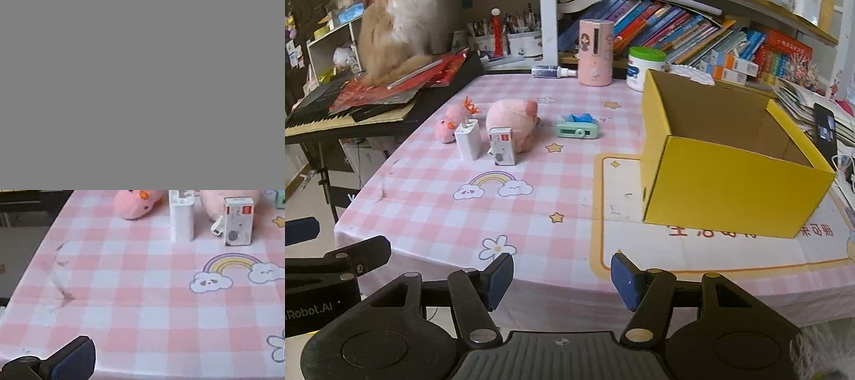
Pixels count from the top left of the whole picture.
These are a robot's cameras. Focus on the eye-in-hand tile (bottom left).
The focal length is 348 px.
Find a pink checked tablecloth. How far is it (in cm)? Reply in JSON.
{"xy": [144, 308], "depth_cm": 32.4}
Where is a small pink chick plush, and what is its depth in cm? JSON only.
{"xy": [139, 195], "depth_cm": 42.1}
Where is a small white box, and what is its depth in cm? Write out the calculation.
Pixel: (239, 221)
Edges: (221, 220), (253, 222)
Apparent size = √((253 - 221)² + (222 - 220)²) = 32 px
Real size ≈ 3.6 cm
Distance = focal length × real size / apparent size = 348 × 3.6 / 32 = 39.1 cm
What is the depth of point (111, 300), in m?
0.33
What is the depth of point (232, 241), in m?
0.40
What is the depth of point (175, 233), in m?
0.40
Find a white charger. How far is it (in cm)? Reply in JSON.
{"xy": [182, 214], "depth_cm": 38.1}
